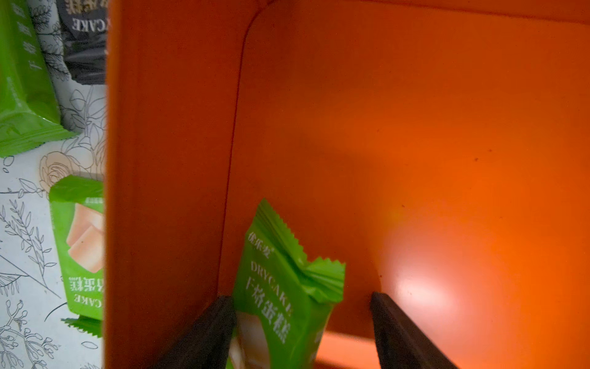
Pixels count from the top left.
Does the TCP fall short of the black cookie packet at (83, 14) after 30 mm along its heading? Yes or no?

Yes

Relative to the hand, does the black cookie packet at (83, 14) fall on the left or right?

Left

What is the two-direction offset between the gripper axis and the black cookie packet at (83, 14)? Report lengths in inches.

Left 3.5 in, then up 4.3 in

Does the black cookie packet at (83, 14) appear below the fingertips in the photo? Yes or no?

No

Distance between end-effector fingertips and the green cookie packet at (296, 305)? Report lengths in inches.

Roughly 0.9 in

